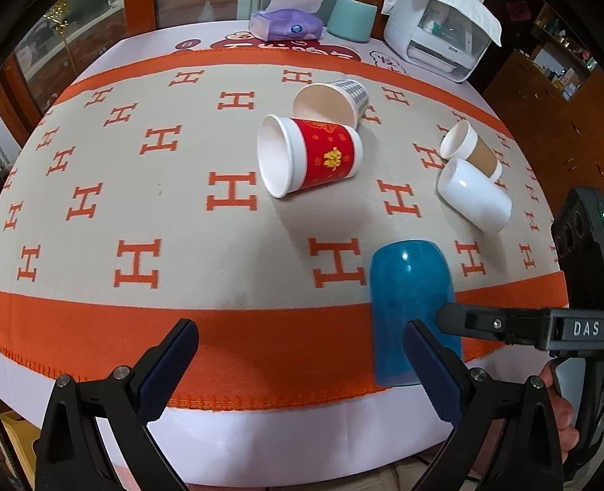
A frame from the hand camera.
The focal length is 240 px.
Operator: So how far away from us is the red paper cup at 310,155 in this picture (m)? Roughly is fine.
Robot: 0.18 m
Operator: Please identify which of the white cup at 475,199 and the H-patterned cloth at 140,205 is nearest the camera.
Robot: the H-patterned cloth
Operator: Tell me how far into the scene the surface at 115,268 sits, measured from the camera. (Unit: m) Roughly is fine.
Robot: 0.17 m
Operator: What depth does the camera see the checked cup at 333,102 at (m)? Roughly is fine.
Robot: 0.21 m
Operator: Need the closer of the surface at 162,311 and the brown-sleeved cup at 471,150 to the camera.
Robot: the surface at 162,311
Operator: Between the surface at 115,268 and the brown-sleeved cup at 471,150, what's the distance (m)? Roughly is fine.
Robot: 0.43 m
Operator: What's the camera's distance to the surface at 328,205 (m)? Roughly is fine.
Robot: 0.23 m
